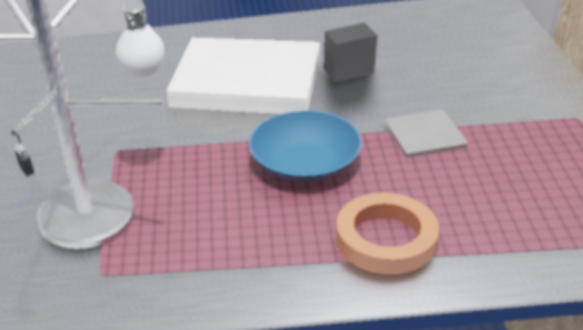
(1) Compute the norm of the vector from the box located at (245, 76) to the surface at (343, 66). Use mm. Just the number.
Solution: 149
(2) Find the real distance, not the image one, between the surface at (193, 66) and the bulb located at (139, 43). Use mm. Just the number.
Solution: 293
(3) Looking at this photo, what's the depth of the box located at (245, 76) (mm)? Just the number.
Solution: 1160
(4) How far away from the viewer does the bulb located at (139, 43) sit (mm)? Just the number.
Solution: 895
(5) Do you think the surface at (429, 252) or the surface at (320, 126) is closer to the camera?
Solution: surface at (429, 252)
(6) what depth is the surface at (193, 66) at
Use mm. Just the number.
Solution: 1187
